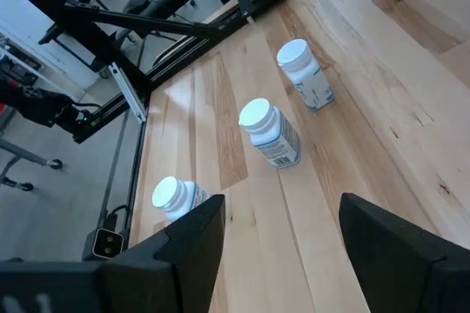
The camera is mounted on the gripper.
In the wrist camera image, does the small white-capped bottle at pixel (179, 196) need to be moved right or left to be at the chunky white bottle at pixel (298, 62)? Answer: right
With respect to the picture, does the small white-capped bottle at pixel (179, 196) head down or up to reach the chunky white bottle at pixel (298, 62)? Answer: up
